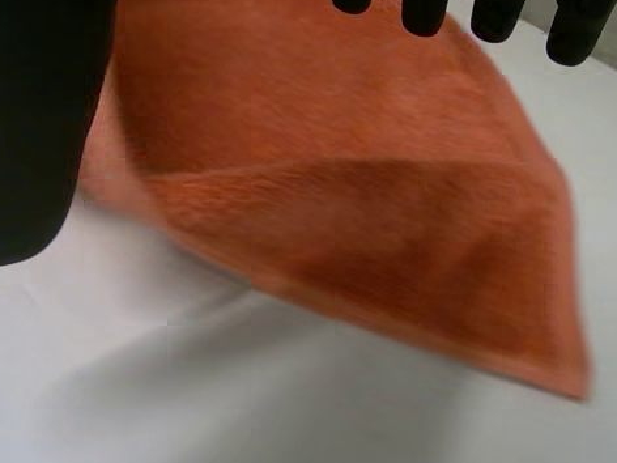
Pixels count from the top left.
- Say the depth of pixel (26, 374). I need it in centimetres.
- It's about 16.7 cm away.
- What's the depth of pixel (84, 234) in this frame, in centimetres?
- Around 20.7 cm.
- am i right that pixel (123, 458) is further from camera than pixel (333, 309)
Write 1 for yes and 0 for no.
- 0
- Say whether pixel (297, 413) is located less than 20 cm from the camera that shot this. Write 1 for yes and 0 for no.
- 1
